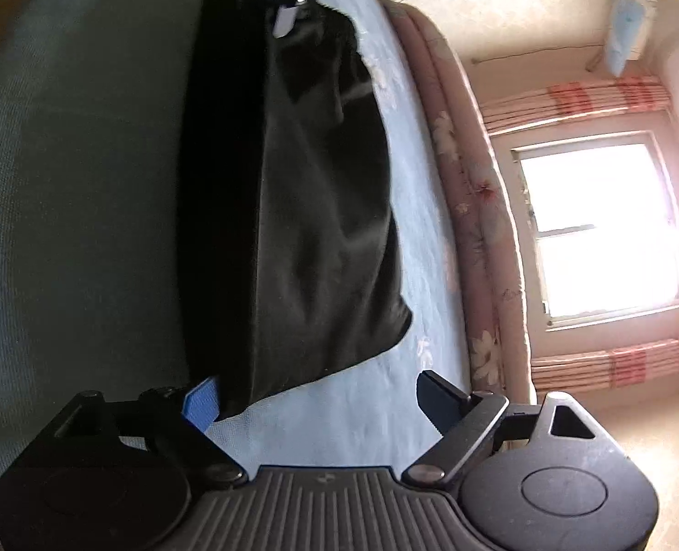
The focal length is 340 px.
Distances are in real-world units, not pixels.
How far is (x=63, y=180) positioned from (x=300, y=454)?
0.221 m

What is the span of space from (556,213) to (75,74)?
2854 millimetres

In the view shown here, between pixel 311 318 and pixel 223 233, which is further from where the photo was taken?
pixel 311 318

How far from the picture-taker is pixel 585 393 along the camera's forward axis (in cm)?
189.3

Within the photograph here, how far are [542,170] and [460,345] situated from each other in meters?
2.242

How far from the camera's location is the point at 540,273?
7.374 feet

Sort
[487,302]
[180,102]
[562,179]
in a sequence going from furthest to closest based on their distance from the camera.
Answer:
[562,179] → [487,302] → [180,102]

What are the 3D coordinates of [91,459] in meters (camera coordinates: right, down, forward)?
(-0.051, 0.038, 0.049)

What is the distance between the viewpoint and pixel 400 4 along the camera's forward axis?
44.00 inches

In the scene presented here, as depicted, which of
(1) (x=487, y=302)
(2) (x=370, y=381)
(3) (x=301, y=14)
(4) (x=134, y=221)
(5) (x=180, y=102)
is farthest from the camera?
(1) (x=487, y=302)

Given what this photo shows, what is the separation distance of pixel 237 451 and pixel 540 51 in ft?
10.687

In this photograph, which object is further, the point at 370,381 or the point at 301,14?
the point at 370,381

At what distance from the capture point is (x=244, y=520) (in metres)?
0.044

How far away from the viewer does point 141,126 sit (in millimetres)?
143

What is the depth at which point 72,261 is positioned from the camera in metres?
0.106

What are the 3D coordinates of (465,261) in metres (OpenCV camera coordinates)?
(0.388, -0.044, 0.994)

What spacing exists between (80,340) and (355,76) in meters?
0.305

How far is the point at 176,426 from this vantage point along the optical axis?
0.223 ft

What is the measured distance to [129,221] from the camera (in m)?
0.134

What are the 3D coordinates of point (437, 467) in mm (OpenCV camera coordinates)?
(21, 39, 59)

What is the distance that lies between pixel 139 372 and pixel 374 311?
205 millimetres

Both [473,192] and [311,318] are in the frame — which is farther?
[473,192]

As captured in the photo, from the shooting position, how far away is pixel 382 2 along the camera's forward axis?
1077 millimetres
